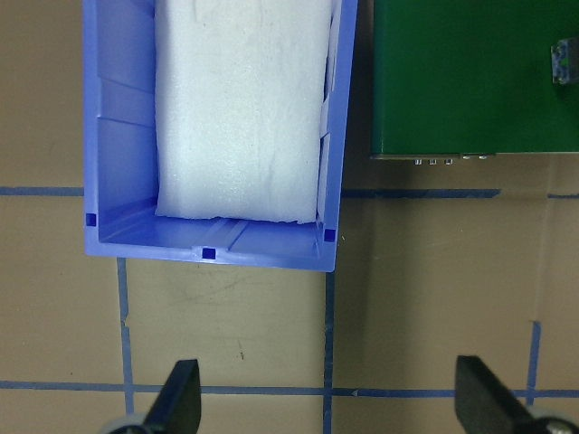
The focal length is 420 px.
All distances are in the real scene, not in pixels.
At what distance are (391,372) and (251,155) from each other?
303 millimetres

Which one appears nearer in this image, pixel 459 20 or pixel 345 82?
pixel 345 82

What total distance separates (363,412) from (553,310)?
0.25m

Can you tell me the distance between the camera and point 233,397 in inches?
19.96

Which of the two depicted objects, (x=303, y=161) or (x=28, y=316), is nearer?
(x=303, y=161)

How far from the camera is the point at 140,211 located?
406 millimetres

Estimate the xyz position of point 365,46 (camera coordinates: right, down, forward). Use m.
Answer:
(0.077, -0.180, 0.438)

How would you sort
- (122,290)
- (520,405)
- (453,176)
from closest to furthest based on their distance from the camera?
(520,405)
(453,176)
(122,290)

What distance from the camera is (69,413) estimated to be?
51.6 cm

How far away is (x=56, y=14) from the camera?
44.3cm

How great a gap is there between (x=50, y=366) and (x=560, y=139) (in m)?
0.61

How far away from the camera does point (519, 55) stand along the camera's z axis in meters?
0.37

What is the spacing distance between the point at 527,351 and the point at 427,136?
0.30 metres

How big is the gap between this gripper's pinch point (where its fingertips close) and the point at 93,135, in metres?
0.26

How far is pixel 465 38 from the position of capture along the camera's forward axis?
14.52 inches

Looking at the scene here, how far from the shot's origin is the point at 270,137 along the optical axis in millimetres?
423

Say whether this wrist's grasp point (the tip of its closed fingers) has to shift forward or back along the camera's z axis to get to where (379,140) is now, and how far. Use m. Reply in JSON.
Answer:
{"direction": "forward", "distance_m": 0.225}

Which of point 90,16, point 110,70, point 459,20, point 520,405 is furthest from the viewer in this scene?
point 459,20

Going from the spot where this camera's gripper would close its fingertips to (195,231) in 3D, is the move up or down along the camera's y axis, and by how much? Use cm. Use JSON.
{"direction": "up", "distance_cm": 4.6}

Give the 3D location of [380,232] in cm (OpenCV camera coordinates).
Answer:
(9.9, 1.6, 47.1)

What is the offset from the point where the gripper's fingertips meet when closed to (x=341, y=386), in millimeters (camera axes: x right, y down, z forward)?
(47, 143, 341)

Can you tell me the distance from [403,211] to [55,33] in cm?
42.3

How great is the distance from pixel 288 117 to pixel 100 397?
0.40 m

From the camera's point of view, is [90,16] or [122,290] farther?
[122,290]

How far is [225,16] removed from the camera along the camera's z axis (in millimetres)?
407

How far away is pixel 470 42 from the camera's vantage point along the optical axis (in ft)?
1.21

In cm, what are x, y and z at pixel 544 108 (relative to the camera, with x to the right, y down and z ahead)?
(22.7, -9.9, 37.6)
